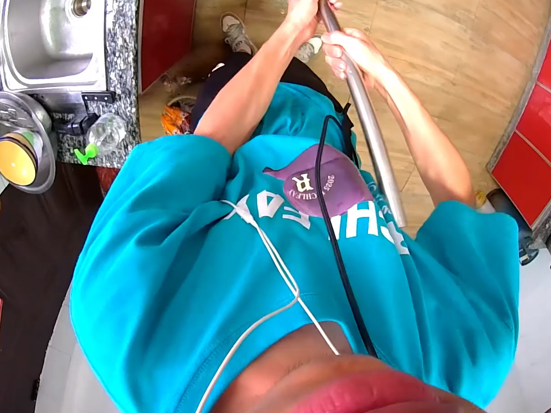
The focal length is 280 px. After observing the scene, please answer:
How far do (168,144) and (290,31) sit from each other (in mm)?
267

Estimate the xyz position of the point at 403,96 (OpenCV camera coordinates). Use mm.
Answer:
(191, -162, 361)

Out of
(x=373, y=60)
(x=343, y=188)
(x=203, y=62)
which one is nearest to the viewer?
(x=343, y=188)

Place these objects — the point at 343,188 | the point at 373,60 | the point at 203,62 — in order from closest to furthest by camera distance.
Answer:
the point at 343,188 < the point at 373,60 < the point at 203,62

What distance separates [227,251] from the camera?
226 millimetres

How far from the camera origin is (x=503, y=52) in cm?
100.0

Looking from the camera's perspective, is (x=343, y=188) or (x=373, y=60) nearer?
(x=343, y=188)

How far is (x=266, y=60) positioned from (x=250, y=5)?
0.89 metres

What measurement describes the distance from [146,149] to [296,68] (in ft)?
2.09

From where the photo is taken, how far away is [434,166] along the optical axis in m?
0.37

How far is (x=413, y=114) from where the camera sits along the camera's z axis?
0.36 meters

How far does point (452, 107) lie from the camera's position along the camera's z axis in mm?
1389

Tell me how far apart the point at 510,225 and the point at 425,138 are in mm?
181

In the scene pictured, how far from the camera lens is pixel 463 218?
1.016 feet

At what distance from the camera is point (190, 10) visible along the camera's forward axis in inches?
37.24

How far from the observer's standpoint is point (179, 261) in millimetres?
204

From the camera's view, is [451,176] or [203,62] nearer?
[451,176]

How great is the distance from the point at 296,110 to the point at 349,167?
0.676 feet

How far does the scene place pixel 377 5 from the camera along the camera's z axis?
0.98 m

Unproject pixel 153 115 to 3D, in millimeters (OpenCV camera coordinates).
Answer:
(-698, -509, 1418)

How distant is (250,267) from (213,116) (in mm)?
239

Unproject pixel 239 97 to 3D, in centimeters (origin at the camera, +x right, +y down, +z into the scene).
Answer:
(-5.2, -15.4, 37.4)
